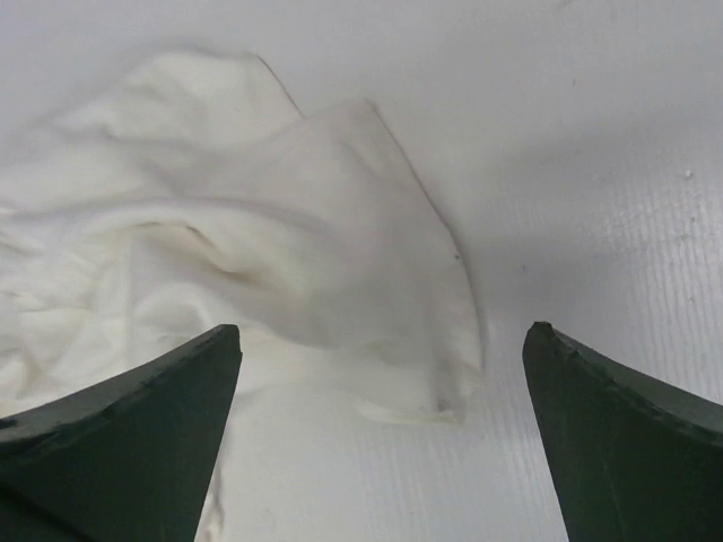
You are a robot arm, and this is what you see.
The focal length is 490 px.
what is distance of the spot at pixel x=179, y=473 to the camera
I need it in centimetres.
That's 10.7 cm.

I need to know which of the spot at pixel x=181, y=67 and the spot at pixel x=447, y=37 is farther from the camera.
Farther: the spot at pixel x=181, y=67

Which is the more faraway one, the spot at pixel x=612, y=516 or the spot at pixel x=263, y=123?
Probably the spot at pixel x=263, y=123.

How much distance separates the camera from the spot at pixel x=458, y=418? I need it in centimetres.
Roughly 24.4 cm from the viewpoint.

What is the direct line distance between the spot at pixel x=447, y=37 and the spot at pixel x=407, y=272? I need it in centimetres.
About 12.0 cm, straight-line.

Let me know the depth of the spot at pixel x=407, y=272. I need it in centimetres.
I'd estimate 25.4 cm.

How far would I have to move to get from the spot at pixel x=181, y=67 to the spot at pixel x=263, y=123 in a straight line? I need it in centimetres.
The distance is about 7.4 cm.

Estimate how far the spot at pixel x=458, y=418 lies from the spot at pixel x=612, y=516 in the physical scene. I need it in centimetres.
About 15.6 cm apart.

